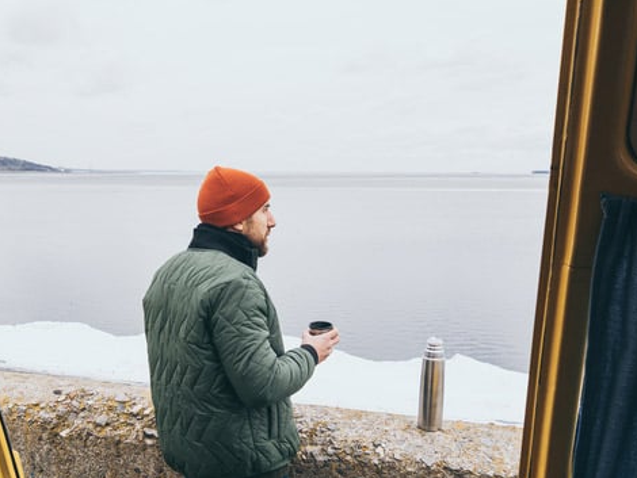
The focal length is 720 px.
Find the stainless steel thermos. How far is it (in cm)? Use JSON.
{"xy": [431, 386], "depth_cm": 229.0}
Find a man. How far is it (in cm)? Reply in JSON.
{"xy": [232, 455], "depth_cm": 195.3}
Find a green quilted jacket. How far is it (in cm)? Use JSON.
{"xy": [221, 367], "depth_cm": 194.5}
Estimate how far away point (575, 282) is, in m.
1.212
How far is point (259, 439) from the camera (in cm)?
197.0
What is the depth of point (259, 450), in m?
1.970
